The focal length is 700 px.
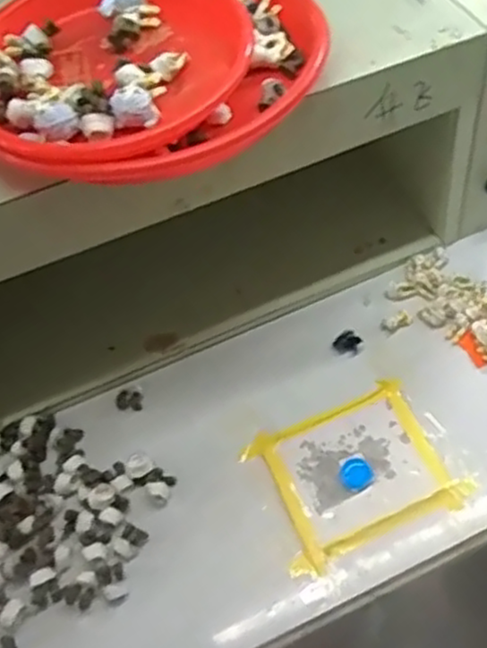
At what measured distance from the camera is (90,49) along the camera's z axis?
0.591 metres

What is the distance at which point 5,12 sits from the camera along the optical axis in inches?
23.26

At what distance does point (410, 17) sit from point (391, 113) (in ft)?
0.291

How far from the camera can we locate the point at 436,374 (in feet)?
2.369

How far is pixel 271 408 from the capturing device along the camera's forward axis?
0.726 meters

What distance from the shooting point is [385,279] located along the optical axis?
31.18 inches

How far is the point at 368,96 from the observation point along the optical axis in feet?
1.915

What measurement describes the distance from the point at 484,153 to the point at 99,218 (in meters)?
0.404

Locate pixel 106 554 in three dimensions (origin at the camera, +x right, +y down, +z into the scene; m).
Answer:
(-0.118, 0.207, 0.665)

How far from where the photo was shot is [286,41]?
58.4 centimetres

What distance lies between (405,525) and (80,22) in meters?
0.529

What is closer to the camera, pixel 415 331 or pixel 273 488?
pixel 273 488

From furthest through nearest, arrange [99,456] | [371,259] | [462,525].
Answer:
[371,259] → [99,456] → [462,525]

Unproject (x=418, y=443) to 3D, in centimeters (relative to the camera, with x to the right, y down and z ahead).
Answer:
(17.4, 11.8, 67.9)

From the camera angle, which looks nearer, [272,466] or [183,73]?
[183,73]

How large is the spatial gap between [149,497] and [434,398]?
29.8cm

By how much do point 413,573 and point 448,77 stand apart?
44.8 centimetres

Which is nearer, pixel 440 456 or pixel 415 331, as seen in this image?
pixel 440 456

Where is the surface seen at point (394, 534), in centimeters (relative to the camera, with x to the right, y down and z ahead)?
(14.0, 19.2, 63.8)

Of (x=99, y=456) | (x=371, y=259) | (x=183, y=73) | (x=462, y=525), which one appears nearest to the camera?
(x=183, y=73)

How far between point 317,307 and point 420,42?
1.047 feet

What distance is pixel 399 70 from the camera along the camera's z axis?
579mm

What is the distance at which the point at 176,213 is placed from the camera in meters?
0.600
